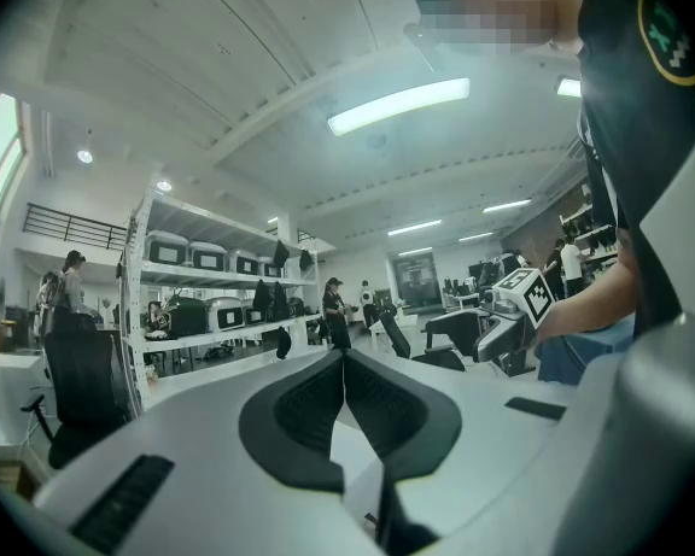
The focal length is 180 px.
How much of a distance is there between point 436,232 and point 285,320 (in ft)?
17.699

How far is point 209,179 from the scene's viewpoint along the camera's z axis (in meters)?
1.642

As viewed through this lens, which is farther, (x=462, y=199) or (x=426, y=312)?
(x=426, y=312)

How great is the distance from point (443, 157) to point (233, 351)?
5286 millimetres

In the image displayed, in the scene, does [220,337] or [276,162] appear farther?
[276,162]

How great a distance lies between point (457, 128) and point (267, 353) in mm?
3651

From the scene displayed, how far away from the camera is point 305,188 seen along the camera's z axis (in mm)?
2656

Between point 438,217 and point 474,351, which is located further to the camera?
point 438,217

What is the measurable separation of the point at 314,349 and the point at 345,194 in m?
2.557

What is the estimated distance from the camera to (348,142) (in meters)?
1.847

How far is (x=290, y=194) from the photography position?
107.92 inches

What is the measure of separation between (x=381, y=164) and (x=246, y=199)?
2002 mm

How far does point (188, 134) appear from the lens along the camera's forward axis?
3.780 ft

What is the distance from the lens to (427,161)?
7.509 ft

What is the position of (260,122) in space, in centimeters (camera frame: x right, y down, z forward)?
(-76.7, -137.2, 118.0)

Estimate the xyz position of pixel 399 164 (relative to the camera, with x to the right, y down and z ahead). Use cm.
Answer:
(79.0, -165.8, 234.4)

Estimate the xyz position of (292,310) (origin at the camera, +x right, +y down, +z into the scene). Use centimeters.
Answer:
(-66.6, 40.4, 215.5)

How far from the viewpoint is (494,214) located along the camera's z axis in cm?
445.6

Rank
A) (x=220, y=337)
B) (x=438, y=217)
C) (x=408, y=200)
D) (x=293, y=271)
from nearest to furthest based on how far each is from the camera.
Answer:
(x=220, y=337) → (x=293, y=271) → (x=408, y=200) → (x=438, y=217)

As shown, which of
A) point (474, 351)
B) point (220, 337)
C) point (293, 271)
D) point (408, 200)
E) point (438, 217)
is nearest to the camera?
point (474, 351)

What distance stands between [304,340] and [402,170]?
307.1 centimetres

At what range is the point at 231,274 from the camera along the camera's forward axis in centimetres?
121.4

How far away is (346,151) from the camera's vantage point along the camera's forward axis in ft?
6.522
